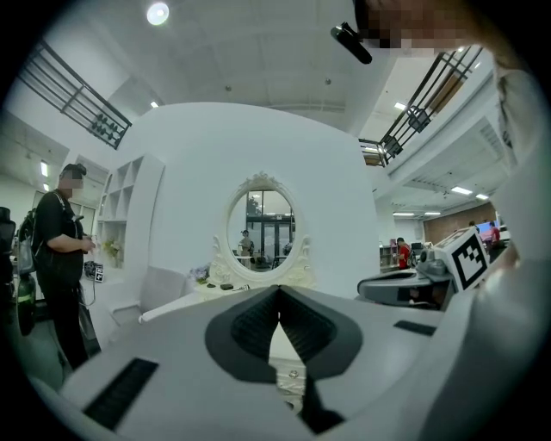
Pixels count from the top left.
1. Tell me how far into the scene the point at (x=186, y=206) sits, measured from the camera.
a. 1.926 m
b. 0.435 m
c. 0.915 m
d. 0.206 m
c
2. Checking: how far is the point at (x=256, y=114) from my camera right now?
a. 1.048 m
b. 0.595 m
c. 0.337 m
a
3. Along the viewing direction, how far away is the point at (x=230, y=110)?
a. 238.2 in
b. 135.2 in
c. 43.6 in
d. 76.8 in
c
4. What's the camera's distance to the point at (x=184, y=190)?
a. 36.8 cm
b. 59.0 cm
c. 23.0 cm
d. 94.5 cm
d
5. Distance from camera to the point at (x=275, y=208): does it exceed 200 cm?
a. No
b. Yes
a
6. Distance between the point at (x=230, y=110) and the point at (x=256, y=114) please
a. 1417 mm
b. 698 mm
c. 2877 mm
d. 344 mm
d
